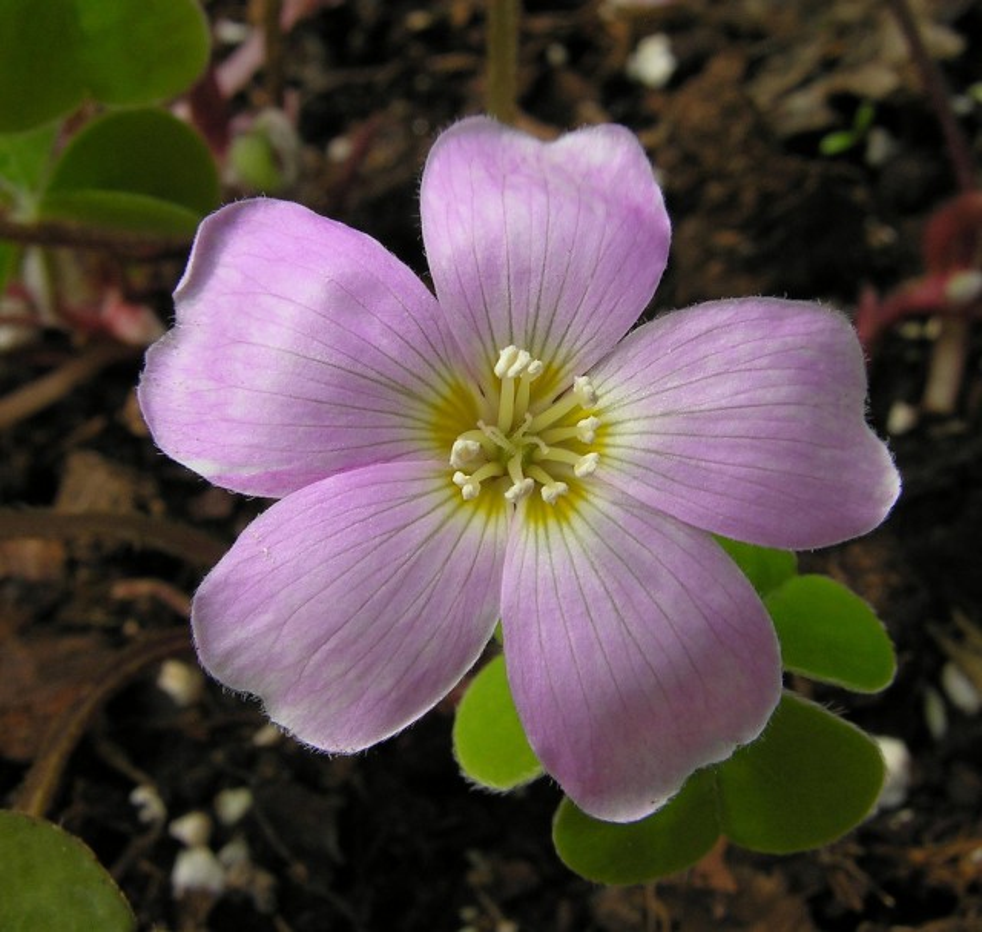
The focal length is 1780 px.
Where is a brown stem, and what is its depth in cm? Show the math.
Location: (86, 711)
Endpoints: (16, 806), (180, 628)
Apparent size = √((180 - 16)² + (806 - 628)²) = 242 px
True size ≈ 1.1 cm
Distance = focal length × true size / apparent size = 1780 × 1.1 / 242 = 8.1 cm
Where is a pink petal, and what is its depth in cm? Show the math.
Location: (631, 650)
Endpoints: (576, 502), (680, 785)
Apparent size = √((680 - 576)² + (785 - 502)²) = 302 px
True size ≈ 1.0 cm
Distance = focal length × true size / apparent size = 1780 × 1.0 / 302 = 5.9 cm
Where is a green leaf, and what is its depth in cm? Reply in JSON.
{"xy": [134, 174], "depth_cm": 8.1}
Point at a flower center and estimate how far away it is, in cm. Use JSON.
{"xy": [528, 435], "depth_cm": 6.7}
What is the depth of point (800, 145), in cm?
10.0
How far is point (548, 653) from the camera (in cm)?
6.1
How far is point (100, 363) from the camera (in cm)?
9.3
